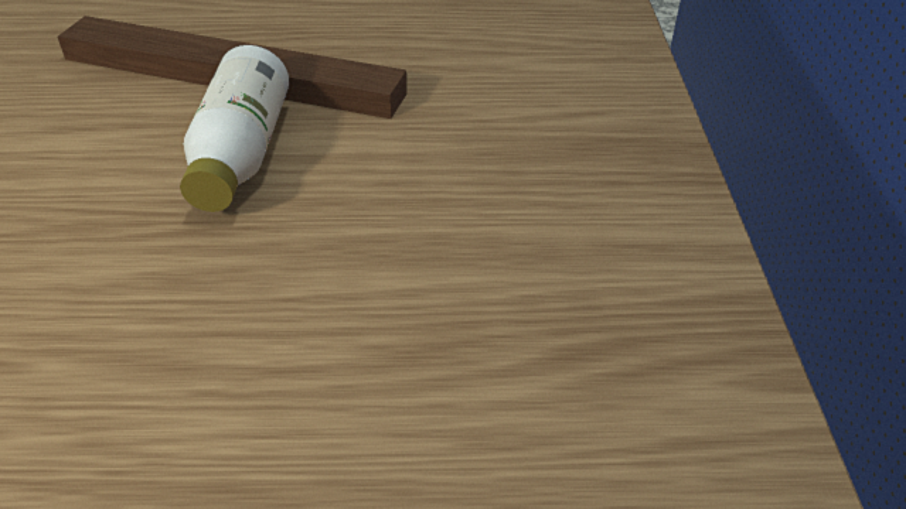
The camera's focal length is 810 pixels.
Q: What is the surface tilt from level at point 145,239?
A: 0°.
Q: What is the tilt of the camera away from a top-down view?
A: 47°.
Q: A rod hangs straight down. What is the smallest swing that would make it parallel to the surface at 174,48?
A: 89°.
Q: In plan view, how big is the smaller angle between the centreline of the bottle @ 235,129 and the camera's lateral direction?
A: 88°.
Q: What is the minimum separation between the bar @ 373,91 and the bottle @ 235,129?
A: 7 mm.
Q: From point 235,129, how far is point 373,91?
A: 112 mm.
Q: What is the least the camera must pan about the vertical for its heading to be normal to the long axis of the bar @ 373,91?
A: 17°.
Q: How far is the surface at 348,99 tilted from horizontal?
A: 90°.
